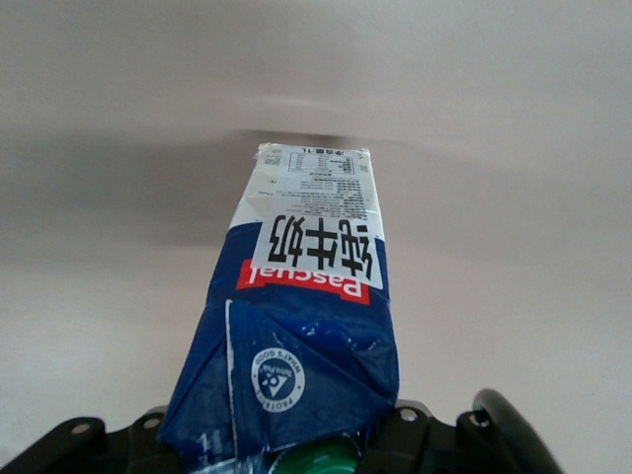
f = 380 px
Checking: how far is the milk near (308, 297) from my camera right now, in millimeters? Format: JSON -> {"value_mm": 129}
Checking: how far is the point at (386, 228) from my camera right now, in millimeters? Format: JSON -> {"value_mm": 350}
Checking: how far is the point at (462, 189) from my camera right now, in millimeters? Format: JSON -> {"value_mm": 331}
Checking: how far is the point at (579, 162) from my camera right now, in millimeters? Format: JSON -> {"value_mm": 321}
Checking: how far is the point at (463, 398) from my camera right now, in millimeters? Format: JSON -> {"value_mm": 498}
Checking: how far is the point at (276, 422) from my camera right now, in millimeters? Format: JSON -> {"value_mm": 99}
